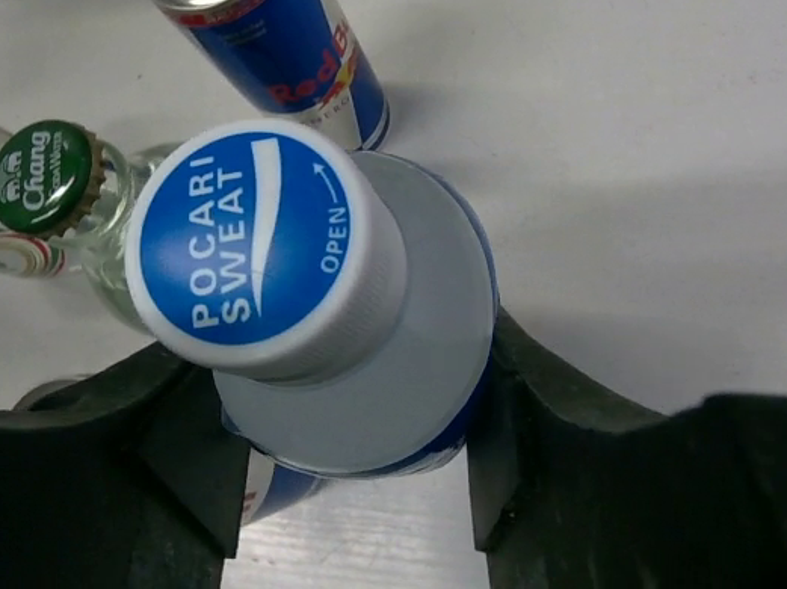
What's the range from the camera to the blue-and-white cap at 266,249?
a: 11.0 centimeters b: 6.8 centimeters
b
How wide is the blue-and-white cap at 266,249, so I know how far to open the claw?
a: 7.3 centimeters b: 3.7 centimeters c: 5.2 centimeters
b
